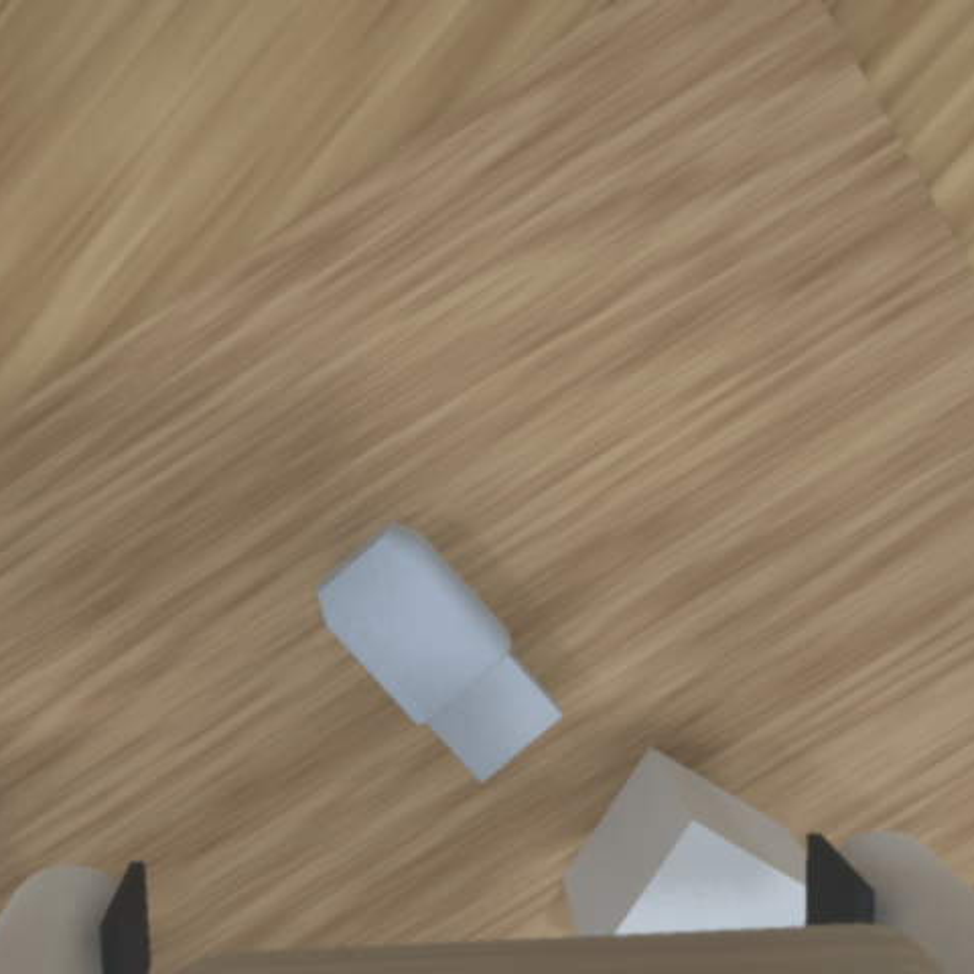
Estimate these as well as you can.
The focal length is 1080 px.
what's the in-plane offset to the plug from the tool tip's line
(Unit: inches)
0.0 in left, then 0.2 in up
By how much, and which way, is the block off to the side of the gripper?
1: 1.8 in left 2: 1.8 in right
2: 1.8 in right
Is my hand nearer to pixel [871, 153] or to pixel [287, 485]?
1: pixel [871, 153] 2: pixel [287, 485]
2: pixel [287, 485]
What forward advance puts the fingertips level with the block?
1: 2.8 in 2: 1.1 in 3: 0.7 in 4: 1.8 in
1: 2.8 in
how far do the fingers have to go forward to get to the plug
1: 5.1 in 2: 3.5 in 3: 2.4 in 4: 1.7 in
2: 3.5 in
